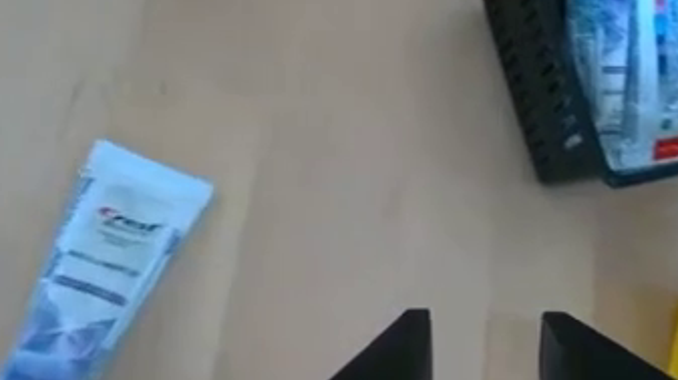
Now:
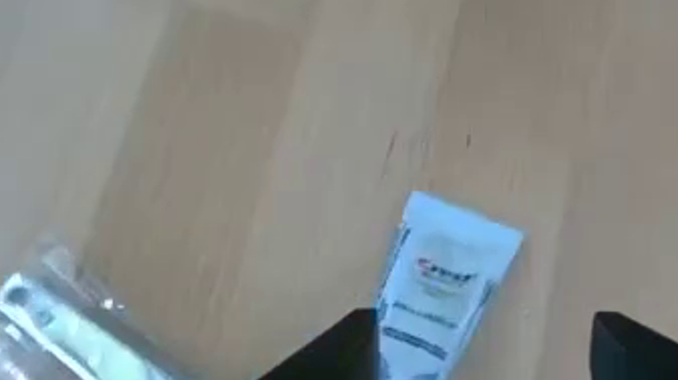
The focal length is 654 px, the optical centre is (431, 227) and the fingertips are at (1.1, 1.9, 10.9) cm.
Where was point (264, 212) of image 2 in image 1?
out of view
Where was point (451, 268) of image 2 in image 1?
[136, 217]
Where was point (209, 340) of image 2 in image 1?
out of view
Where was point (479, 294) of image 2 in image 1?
[164, 243]
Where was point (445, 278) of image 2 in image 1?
[129, 227]
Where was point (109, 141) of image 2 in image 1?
out of view
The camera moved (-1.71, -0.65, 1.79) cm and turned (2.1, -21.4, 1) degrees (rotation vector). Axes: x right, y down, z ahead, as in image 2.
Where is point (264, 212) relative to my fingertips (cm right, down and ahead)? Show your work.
Same point in image 1: out of view, so can't triangulate
Depth ~ 20.2 cm
Right of the camera = (x - centre x) * depth / focal length = (264 - 431) * 20.2 / 654 = -5.2 cm
Down from the camera = (y - centre y) * depth / focal length = (212 - 227) * 20.2 / 654 = -0.5 cm
Offset = (right, down, depth) - fingertips = (-5.2, -0.5, 20.2) - (1.1, 1.9, 10.9) = (-6.3, -2.4, 9.3) cm
Would closing now pinch that exact spot? no
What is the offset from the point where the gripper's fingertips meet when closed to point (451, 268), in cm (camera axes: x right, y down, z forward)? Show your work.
Same point in image 1: (136, 217)
Lens distortion: small
With the camera's turn undone = (136, 217) rotated by (-2.1, 21.4, -1) degrees = (398, 244)
Shift in x = 398 - 451 = -53 px
Pixels from centre = 398 - 431 = -33 px
Depth = (focal length * move right - pixels from centre * move ahead) / shift = (654 * (-1.71) - (-33) * 1.79) / (-53) = (-1118.34 - (-59.07)) / (-53) = -1059.27 / (-53) = 20.0 cm
Right of the camera = (x - centre x) * depth / focal length = (451 - 431) * 20.0 / 654 = 0.6 cm
Down from the camera = (y - centre y) * depth / focal length = (268 - 227) * 20.0 / 654 = 1.3 cm
Offset = (right, down, depth) - fingertips = (0.6, 1.3, 20.0) - (1.1, 1.9, 10.9) = (-0.5, -0.6, 9.1) cm
Would closing now pinch that exact spot? no
